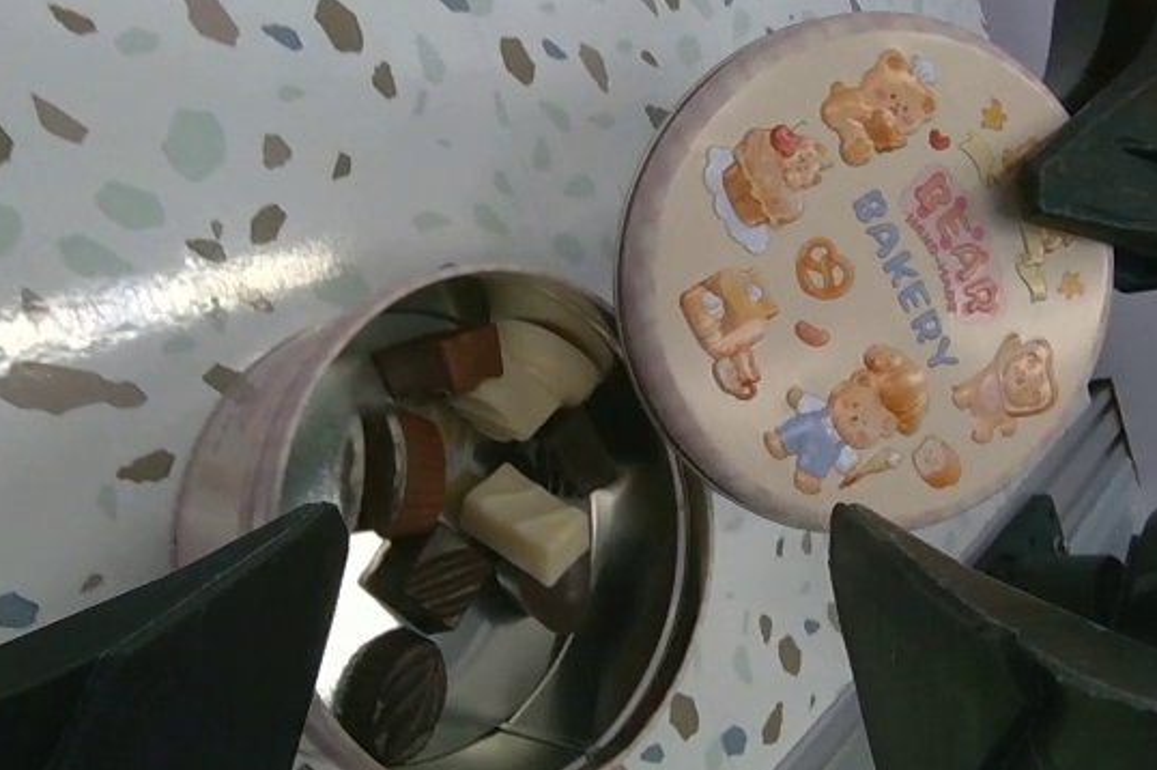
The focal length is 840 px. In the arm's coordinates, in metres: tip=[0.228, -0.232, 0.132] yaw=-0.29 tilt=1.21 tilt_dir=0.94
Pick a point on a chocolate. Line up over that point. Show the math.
Chocolate: at (392, 691)
Going straight down, the gripper lands at: (311, 543)
Error right in the picture ≈ 0.017 m
Error up in the picture ≈ -0.039 m
Picture right, in the arm's axes = (cos(yaw), sin(yaw)) = (cos(-0.29), sin(-0.29)) = (0.958, -0.286)
Picture up, in the arm's axes = (-sin(yaw), cos(yaw)) = (0.286, 0.958)
Move = error right × picture right + error up × picture up = 0.017 × (0.958, -0.286) + (-0.039) × (0.286, 0.958) = (0.005, -0.042) m
Target = tip + move = (0.228, -0.232) + (0.005, -0.042) = (0.233, -0.274) m
Length of the move = √(0.005² + (-0.042)²) = 0.042 m
Lined up to begin with (within 0.02 m)? 0.042 ≥ 0.02, so no
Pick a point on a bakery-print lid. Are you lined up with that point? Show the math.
Bakery-print lid: at (852, 330)
Going straight down, the gripper lands at: (311, 543)
Error right in the picture ≈ 0.084 m
Error up in the picture ≈ 0.052 m
Picture right, in the arm's axes = (cos(yaw), sin(yaw)) = (cos(-0.29), sin(-0.29)) = (0.958, -0.286)
Picture up, in the arm's axes = (-sin(yaw), cos(yaw)) = (0.286, 0.958)
Move = error right × picture right + error up × picture up = 0.084 × (0.958, -0.286) + 0.052 × (0.286, 0.958) = (0.095, 0.026) m
Target = tip + move = (0.228, -0.232) + (0.095, 0.026) = (0.323, -0.206) m
Length of the move = √(0.095² + 0.026²) = 0.098 m
Lined up (within 0.02 m)? 0.098 ≥ 0.02, so no
